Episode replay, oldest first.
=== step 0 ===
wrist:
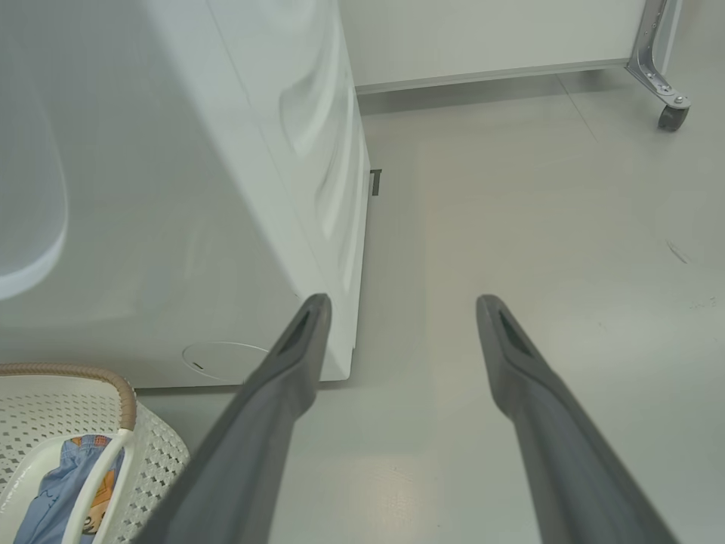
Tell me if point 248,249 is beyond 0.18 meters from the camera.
yes

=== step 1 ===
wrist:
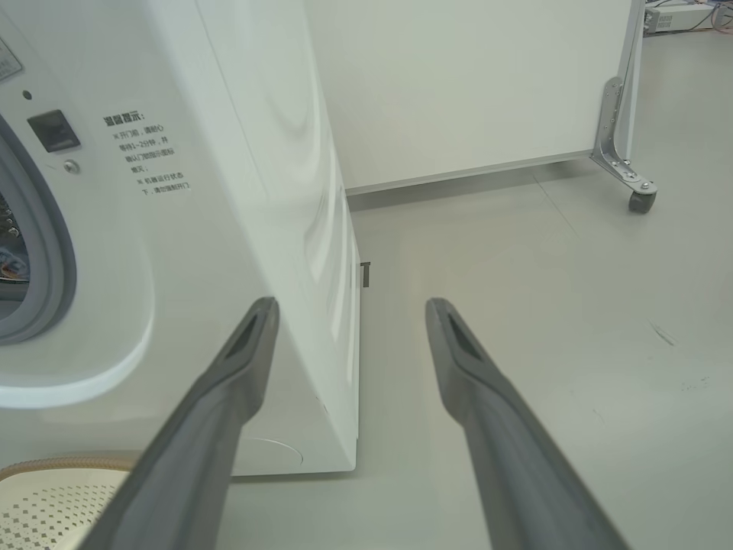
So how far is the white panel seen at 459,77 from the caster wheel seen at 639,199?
0.466 meters

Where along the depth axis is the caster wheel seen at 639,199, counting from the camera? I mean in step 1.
0.839 meters

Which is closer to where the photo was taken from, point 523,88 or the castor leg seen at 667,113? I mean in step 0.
the castor leg seen at 667,113

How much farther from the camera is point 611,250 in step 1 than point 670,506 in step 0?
0.467 meters

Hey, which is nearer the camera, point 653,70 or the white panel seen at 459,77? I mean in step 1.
the white panel seen at 459,77

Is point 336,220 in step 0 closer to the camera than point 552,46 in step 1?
yes

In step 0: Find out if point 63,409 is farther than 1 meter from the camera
no

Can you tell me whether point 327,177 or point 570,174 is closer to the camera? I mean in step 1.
point 327,177

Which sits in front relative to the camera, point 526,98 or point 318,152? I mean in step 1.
point 318,152

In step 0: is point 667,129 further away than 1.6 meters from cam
no

